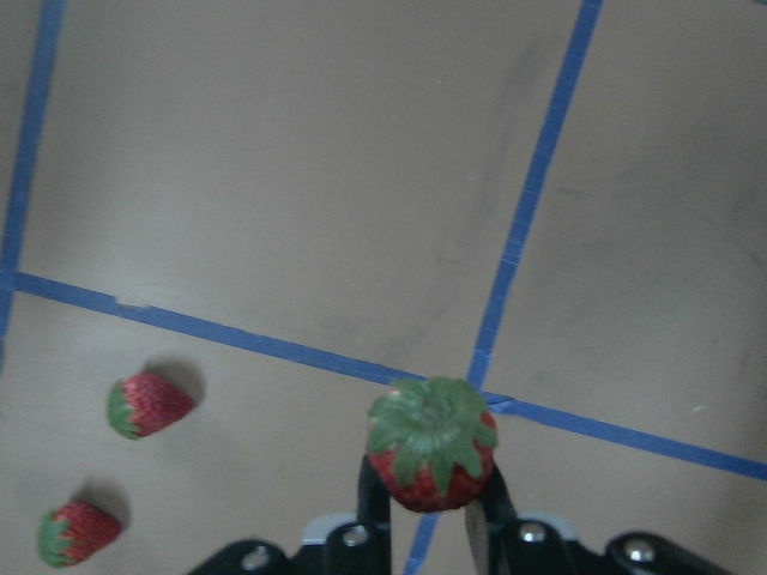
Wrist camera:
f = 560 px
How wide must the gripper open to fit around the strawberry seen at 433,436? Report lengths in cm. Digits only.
3.0

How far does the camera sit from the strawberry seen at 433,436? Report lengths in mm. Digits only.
125

